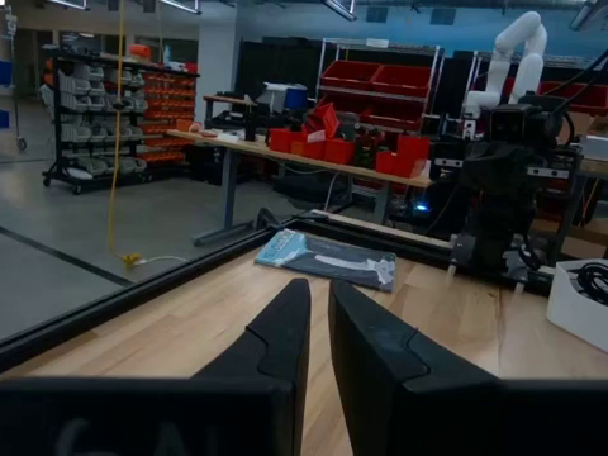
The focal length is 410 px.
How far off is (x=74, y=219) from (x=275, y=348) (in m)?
3.56

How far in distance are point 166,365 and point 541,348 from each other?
0.45 metres

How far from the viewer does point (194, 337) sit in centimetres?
42.9

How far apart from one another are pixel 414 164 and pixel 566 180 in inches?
67.99

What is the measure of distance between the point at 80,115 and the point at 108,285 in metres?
2.29

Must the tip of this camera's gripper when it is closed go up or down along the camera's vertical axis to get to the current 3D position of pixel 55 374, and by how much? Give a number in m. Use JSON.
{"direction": "down", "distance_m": 0.107}

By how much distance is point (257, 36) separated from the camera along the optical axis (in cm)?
544.0

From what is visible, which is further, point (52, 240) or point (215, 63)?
point (215, 63)

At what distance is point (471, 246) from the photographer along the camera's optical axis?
74.1cm

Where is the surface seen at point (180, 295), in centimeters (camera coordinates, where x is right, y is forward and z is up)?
(-15.7, 51.2, -8.6)

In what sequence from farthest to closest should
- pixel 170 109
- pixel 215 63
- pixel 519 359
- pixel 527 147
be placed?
pixel 215 63 → pixel 170 109 → pixel 527 147 → pixel 519 359

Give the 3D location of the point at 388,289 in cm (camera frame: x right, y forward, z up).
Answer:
(12.4, 61.5, -9.2)

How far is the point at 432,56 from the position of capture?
444.4 cm

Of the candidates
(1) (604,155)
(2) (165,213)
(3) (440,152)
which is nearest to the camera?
(3) (440,152)

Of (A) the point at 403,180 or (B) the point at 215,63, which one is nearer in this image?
(A) the point at 403,180

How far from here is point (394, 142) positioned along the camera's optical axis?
7.918 ft

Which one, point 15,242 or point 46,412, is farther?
point 15,242

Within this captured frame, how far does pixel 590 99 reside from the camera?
4034 mm

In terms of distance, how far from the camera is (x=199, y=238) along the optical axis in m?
2.99

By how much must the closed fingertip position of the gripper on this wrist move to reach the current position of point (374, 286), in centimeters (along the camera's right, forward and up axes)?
(9.8, 50.7, -6.8)

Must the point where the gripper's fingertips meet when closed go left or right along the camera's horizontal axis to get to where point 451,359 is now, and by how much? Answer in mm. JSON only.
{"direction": "right", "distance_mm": 18}

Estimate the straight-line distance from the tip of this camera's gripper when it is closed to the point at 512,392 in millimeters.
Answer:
73

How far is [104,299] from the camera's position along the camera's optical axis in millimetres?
436

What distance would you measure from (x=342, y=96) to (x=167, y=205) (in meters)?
2.27

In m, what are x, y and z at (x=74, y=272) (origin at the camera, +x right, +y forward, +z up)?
(-1.337, 2.315, -0.261)

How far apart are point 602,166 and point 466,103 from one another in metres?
0.69

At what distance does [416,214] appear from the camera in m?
3.66
